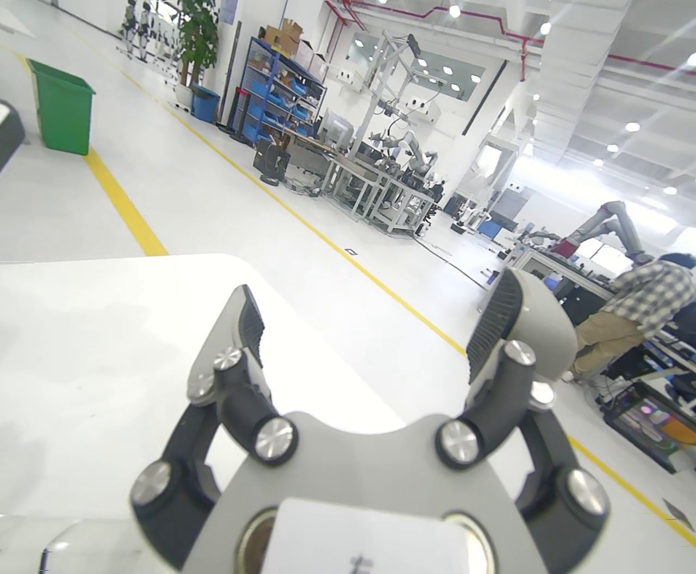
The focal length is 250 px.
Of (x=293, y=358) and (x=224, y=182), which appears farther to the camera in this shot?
(x=224, y=182)

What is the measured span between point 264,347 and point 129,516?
0.196 meters

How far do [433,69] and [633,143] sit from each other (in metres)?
4.735

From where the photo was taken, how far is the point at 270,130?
4.162m

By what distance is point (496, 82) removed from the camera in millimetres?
5699

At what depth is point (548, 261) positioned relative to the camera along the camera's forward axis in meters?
2.543

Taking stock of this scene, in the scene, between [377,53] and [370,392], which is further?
[377,53]

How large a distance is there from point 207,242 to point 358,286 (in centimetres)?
115.3

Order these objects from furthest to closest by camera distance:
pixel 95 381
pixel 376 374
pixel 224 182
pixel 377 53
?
pixel 377 53 > pixel 224 182 > pixel 376 374 > pixel 95 381

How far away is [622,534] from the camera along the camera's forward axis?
3.889 feet

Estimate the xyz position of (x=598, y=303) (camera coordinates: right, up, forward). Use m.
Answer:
(2.380, -0.358, 2.515)

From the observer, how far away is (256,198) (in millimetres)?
2649

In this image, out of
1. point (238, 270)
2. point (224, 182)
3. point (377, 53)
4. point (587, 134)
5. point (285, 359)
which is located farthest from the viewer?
point (587, 134)

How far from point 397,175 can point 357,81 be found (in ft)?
10.579

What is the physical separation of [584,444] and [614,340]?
3.113ft

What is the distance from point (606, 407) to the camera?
6.897 feet

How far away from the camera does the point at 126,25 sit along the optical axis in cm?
418.8

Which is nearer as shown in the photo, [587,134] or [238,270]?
[238,270]

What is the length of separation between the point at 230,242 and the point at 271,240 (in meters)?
0.359

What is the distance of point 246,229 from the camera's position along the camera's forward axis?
199.7 cm

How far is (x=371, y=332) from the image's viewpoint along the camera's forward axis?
65.46 inches

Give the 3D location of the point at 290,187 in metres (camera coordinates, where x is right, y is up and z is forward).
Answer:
(-1.167, 1.202, 3.597)

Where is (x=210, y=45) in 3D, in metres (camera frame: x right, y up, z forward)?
(-2.495, 3.507, 3.807)
